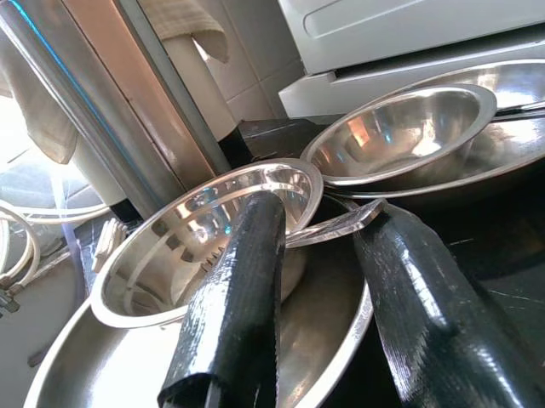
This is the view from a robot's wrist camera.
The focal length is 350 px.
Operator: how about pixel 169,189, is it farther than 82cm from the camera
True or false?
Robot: False
